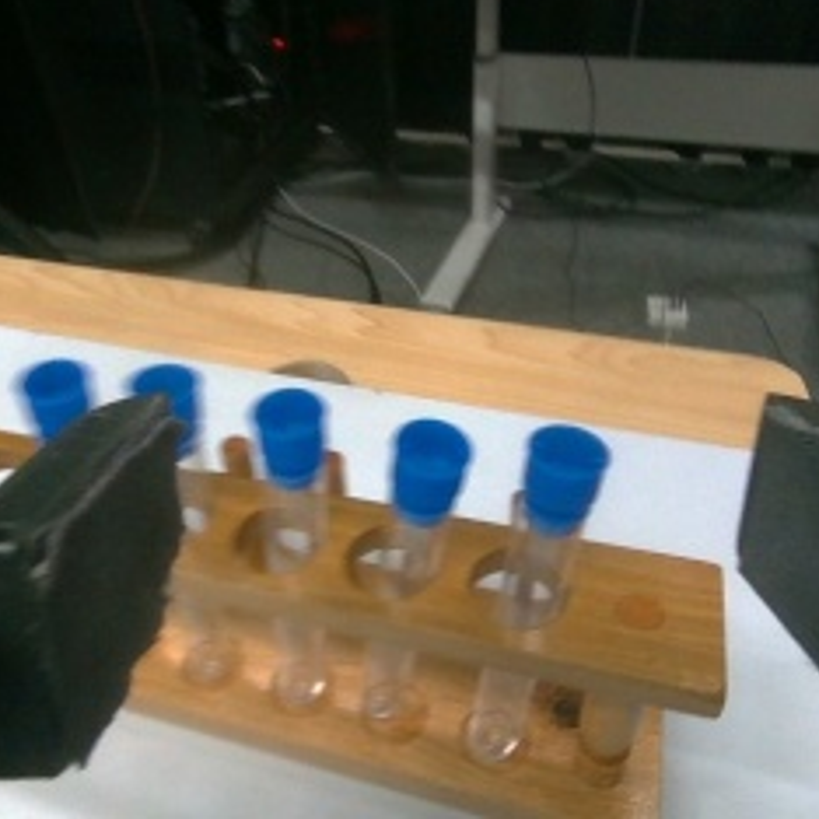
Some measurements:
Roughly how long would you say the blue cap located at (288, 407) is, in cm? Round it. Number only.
2
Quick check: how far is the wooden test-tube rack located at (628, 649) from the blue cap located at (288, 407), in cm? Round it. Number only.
9
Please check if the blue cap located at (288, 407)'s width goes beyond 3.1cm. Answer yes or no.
no
